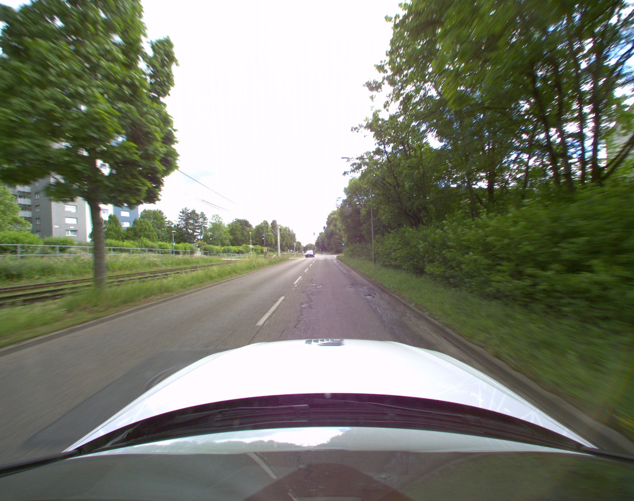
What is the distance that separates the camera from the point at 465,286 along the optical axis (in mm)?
6677

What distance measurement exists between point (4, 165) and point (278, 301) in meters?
6.58

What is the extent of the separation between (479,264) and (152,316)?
8.27 m

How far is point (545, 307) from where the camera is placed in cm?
439

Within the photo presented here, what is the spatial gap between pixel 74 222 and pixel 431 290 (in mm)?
75597

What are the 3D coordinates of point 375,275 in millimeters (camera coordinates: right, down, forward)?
(2546, 1223, 11164)

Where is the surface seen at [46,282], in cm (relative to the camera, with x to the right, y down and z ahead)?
(-1478, 179, 1275)

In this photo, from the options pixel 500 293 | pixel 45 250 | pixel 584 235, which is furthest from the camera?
pixel 45 250

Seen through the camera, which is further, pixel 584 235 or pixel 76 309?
pixel 76 309

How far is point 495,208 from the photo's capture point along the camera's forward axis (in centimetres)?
1012

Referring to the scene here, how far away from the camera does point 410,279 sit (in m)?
8.68

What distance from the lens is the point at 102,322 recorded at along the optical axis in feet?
17.2

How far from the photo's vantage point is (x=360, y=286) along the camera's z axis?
10.2 metres

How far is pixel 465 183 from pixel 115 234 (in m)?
64.4

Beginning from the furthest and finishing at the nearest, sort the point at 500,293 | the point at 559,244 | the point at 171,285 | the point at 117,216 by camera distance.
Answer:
the point at 117,216, the point at 171,285, the point at 500,293, the point at 559,244

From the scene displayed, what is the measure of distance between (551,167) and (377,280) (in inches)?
249

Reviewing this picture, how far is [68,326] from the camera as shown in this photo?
469 cm

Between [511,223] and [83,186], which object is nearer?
[511,223]

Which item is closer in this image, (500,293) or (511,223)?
(511,223)

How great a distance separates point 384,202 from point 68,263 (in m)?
20.1

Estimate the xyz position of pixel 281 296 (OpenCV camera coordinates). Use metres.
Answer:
(-1.31, 1.56, 7.90)

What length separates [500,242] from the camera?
496cm

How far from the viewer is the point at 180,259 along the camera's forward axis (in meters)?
25.7
